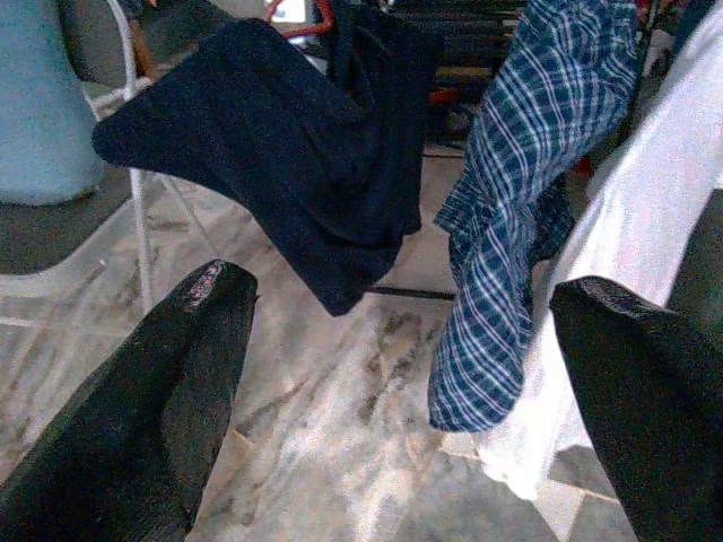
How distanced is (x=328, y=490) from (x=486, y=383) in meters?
0.553

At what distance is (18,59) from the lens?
28.82 inches

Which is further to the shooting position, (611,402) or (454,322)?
(454,322)

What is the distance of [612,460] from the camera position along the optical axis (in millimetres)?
82

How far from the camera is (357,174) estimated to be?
48.4 centimetres

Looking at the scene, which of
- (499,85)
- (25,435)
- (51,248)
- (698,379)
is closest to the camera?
(698,379)

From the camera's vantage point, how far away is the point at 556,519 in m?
0.770

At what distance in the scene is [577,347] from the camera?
92 millimetres

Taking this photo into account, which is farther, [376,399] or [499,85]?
[376,399]

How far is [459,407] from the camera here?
409 millimetres

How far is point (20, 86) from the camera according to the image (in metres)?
0.744

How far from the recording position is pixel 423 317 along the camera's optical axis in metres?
1.106

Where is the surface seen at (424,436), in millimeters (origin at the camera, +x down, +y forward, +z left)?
(332, 890, -120)

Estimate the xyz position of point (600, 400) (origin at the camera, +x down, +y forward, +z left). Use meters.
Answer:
(0.025, 0.085, -0.044)

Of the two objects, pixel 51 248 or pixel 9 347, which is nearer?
pixel 51 248

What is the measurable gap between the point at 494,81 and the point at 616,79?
0.283 ft

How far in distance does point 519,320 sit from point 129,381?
0.371 m

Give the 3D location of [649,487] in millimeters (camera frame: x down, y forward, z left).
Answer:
(35, 72, -45)

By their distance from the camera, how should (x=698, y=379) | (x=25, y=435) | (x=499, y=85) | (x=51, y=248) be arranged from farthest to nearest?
(x=25, y=435)
(x=51, y=248)
(x=499, y=85)
(x=698, y=379)

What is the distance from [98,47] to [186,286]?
89.2 centimetres

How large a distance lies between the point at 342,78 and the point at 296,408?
2.335ft

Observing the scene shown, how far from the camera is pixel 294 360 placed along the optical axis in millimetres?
1033

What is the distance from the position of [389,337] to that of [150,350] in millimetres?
1020
